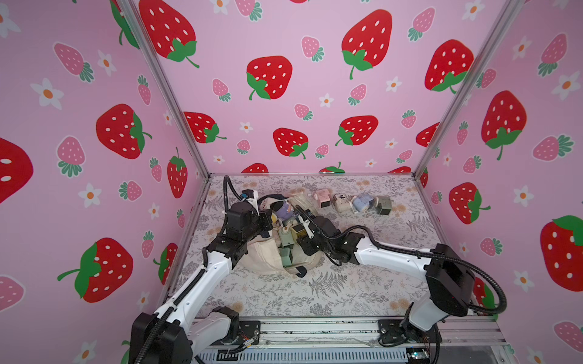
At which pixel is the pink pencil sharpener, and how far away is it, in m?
(323, 194), 1.076 m
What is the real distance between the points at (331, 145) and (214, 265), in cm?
82.8
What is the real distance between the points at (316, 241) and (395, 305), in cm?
39.8
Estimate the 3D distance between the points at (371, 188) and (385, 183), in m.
0.095
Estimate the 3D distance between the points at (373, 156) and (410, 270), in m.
0.815
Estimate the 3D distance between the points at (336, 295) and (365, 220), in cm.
37.9
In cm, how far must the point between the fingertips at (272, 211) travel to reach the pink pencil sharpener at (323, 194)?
34.3
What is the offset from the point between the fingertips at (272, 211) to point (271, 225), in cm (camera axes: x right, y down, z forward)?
0.9, 3.8, -10.1
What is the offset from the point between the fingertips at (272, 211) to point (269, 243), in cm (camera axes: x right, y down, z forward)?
-0.2, 10.4, -6.8
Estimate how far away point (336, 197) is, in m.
1.078
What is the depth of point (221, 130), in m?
1.069
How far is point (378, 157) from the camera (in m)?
1.195
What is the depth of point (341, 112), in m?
1.001
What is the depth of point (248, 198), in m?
0.705
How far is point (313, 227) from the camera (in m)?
0.628
